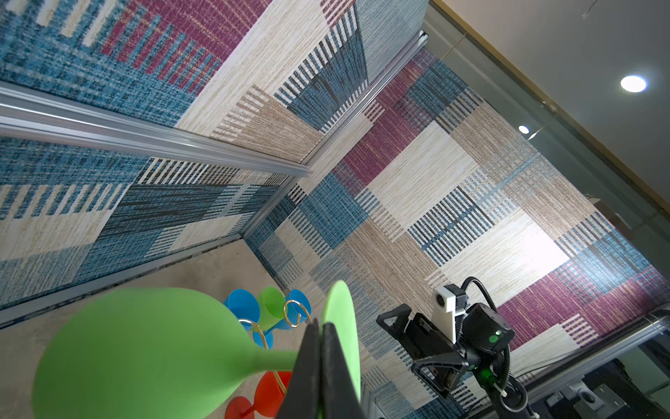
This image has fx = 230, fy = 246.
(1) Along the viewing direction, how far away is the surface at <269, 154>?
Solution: About 0.670 meters.
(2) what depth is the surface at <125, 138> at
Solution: About 0.268 meters.
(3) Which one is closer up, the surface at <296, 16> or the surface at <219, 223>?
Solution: The surface at <296, 16>.
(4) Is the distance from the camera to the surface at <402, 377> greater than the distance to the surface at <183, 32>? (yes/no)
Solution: Yes.
